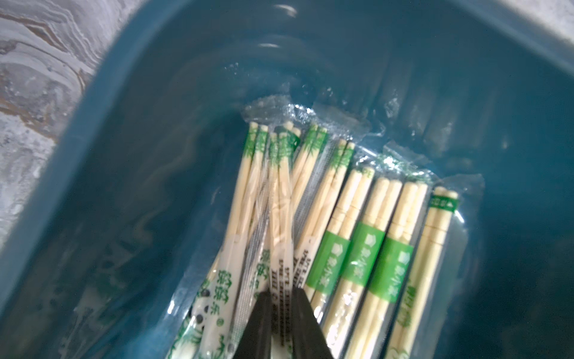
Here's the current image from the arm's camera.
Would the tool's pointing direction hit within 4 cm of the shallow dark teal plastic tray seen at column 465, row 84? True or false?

false

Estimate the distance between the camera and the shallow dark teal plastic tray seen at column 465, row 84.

5.7 cm, roughly.

